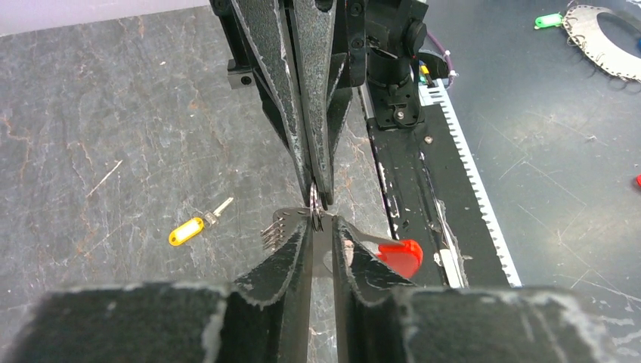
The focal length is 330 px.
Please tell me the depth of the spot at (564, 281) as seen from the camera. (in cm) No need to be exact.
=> Depth: 36 centimeters.
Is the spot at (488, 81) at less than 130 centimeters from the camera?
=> Yes.
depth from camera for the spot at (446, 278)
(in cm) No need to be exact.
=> 38 centimeters, roughly.
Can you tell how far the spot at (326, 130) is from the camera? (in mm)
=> Its depth is about 134 millimeters.
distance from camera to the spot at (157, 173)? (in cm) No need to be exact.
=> Its depth is about 47 centimeters.
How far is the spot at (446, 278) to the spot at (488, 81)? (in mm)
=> It comes to 319 millimeters.
